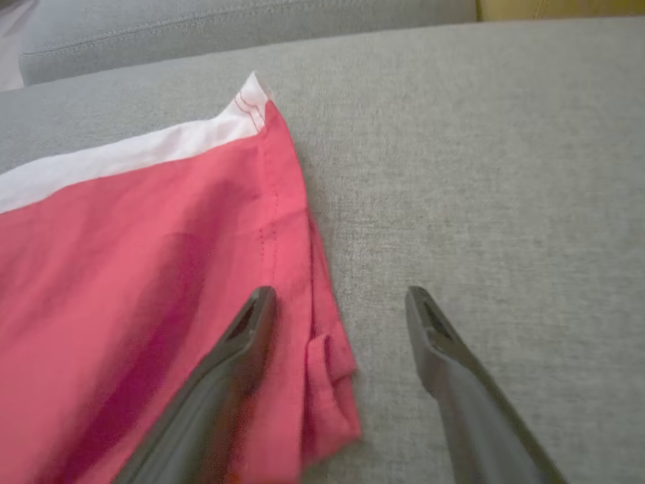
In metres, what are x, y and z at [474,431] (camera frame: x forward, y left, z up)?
(0.060, -0.029, -0.037)

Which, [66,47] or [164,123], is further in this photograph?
[66,47]

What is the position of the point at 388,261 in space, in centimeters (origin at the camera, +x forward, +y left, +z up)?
(12.8, -2.6, -0.8)

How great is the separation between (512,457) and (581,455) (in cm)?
6.3

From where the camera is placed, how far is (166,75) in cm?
23.0

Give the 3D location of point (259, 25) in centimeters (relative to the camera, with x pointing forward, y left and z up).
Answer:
(35.9, 6.4, 22.3)

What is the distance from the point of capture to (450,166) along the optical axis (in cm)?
15.2

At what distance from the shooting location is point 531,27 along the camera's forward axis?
217mm

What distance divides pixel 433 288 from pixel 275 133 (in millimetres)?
106

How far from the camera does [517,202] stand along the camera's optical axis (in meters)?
0.137

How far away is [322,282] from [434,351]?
0.050 metres

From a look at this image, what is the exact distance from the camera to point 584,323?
10.8 cm

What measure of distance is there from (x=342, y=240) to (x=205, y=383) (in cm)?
7.8

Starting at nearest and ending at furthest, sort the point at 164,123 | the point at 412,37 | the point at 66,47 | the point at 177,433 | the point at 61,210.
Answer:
the point at 177,433 < the point at 61,210 < the point at 164,123 < the point at 412,37 < the point at 66,47

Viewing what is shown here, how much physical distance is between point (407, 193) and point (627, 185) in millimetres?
96

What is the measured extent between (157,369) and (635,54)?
0.305 m

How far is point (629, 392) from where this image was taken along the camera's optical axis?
0.095m

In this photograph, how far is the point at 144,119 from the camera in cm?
20.1

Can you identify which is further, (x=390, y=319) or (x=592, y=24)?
(x=592, y=24)

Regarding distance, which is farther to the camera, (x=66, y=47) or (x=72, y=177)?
(x=66, y=47)

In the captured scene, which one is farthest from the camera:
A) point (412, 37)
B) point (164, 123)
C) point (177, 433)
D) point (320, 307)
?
point (412, 37)

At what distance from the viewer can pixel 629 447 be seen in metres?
0.088

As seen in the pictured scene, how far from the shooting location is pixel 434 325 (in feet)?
0.303
